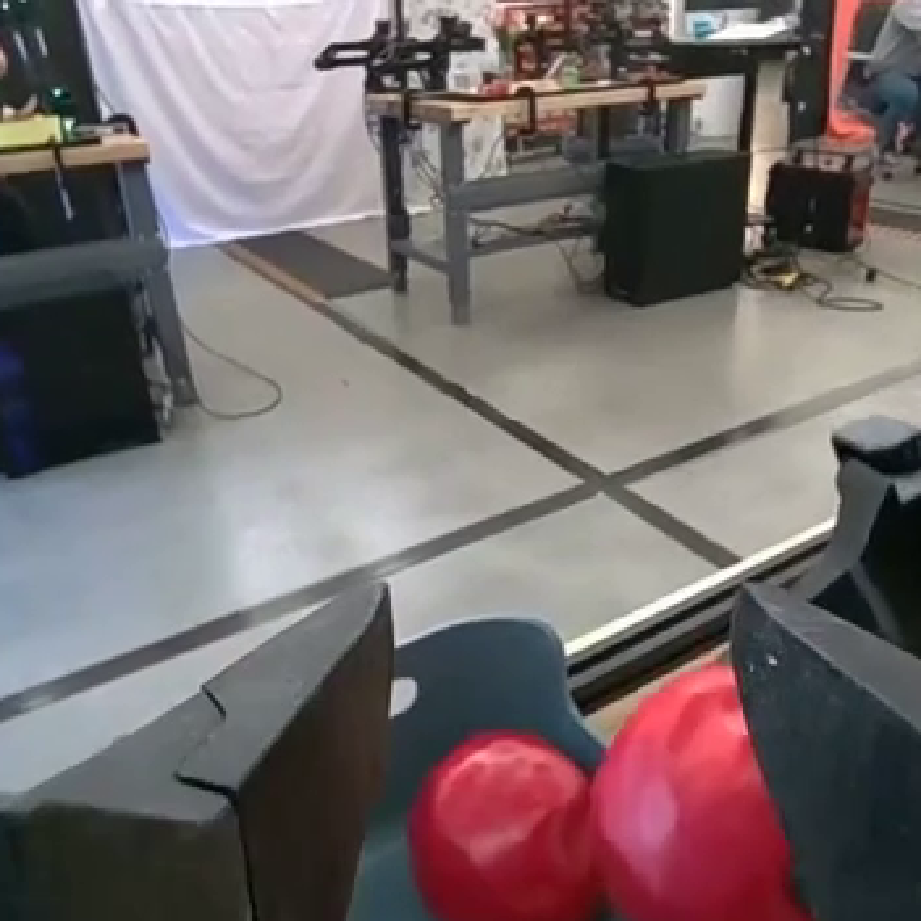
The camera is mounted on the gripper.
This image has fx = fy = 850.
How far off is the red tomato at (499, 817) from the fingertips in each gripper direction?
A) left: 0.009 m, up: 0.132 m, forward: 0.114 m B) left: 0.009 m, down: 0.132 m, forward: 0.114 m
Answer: B) left: 0.009 m, down: 0.132 m, forward: 0.114 m
